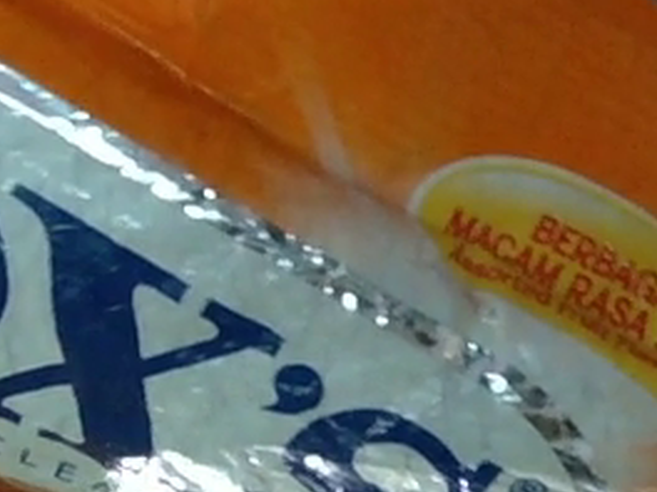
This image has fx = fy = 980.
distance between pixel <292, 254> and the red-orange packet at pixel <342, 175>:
0.006m
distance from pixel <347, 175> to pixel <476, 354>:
0.015m
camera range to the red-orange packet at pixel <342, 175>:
0.066m
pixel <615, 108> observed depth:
0.064m
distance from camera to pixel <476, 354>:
0.065m
